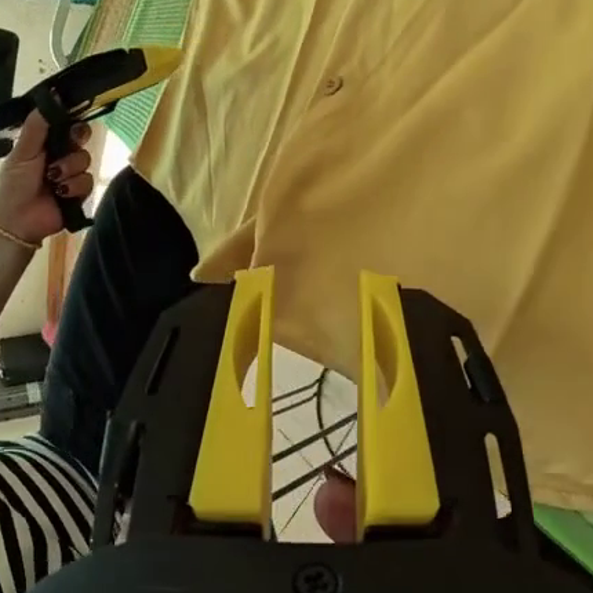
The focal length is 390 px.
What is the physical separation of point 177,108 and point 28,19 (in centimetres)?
284.0

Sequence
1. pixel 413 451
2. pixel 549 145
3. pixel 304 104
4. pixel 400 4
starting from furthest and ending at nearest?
pixel 304 104, pixel 400 4, pixel 549 145, pixel 413 451

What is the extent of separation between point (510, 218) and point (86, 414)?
44.8 centimetres

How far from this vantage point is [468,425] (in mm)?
72

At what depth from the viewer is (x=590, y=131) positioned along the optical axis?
13.4 cm

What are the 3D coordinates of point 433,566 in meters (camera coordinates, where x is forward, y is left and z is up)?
(0.046, -0.019, -0.039)

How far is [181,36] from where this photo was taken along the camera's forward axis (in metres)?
0.37

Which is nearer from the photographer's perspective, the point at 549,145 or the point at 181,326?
the point at 181,326

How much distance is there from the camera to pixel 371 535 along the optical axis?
2.35 inches

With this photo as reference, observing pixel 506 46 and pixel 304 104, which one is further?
pixel 304 104

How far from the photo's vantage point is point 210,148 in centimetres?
34.6

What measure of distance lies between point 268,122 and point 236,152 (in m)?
0.04

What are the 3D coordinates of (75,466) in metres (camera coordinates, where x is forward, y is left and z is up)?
(0.371, 0.248, -0.190)

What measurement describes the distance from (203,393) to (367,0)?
10.73 inches

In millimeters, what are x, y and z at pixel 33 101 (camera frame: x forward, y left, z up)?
(223, 193, 138)

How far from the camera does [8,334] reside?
306.7 centimetres

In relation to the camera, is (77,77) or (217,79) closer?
(77,77)

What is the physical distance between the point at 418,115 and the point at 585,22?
0.10m

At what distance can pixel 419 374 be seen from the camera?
0.08m

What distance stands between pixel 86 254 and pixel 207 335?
42.9 cm

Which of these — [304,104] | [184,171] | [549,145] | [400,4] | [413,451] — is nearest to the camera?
[413,451]

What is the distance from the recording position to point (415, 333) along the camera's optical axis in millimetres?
92

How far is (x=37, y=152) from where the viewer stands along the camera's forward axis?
0.24 m
